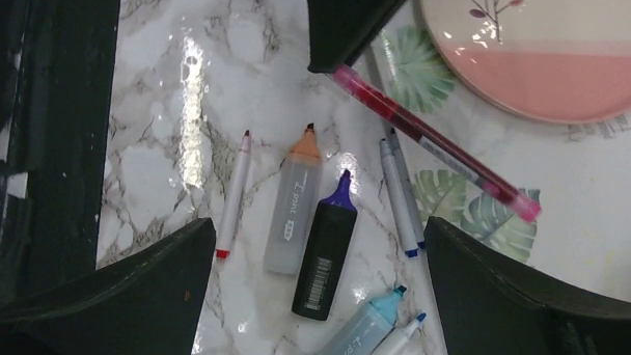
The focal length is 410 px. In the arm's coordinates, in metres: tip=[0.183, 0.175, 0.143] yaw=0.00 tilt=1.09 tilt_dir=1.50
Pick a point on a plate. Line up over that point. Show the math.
Plate: pixel (543, 14)
Spot straight below the gripper: (302, 244)
Gap right in the picture ≈ 0.185 m
Gap up in the picture ≈ 0.175 m
Picture right, in the arm's axes = (cos(yaw), sin(yaw)) = (cos(0.00), sin(0.00)) = (1.000, 0.000)
Picture up, in the arm's axes = (-sin(yaw), cos(yaw)) = (0.000, 1.000)
Move = gap right · picture right + gap up · picture up = 0.185 · (1.000, 0.000) + 0.175 · (0.000, 1.000) = (0.185, 0.175) m
Target = tip + move = (0.183, 0.175) + (0.185, 0.175) = (0.368, 0.350) m
Length of the move = √(0.185² + 0.175²) = 0.255 m
Lined up already (within 0.02 m)? 0.255 ≥ 0.02, so no
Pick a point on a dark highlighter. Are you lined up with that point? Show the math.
Dark highlighter: pixel (335, 216)
Spot straight below the gripper: (302, 244)
Gap right in the picture ≈ 0.021 m
Gap up in the picture ≈ 0.018 m
Picture right, in the arm's axes = (cos(yaw), sin(yaw)) = (cos(0.00), sin(0.00)) = (1.000, 0.000)
Picture up, in the arm's axes = (-sin(yaw), cos(yaw)) = (0.000, 1.000)
Move = gap right · picture right + gap up · picture up = 0.021 · (1.000, 0.000) + 0.018 · (0.000, 1.000) = (0.021, 0.018) m
Target = tip + move = (0.183, 0.175) + (0.021, 0.018) = (0.204, 0.193) m
Length of the move = √(0.021² + 0.018²) = 0.028 m
Lined up (within 0.02 m)? 0.028 ≥ 0.02, so no
